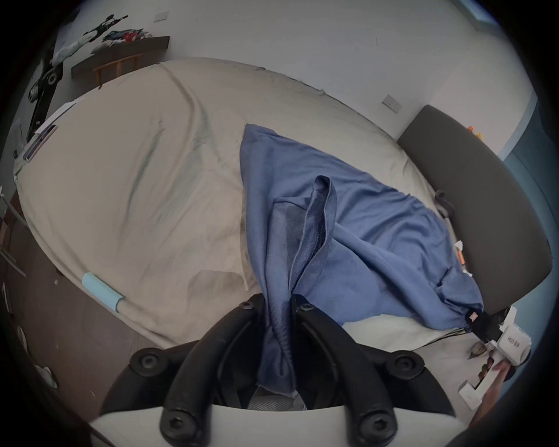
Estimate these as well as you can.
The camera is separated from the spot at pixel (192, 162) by twenty centimetres.
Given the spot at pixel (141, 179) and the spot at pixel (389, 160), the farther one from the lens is the spot at pixel (389, 160).
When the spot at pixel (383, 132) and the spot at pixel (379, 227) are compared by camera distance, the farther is the spot at pixel (383, 132).
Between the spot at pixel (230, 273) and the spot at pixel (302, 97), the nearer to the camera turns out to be the spot at pixel (230, 273).
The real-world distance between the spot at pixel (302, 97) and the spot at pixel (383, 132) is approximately eighty-two centimetres.
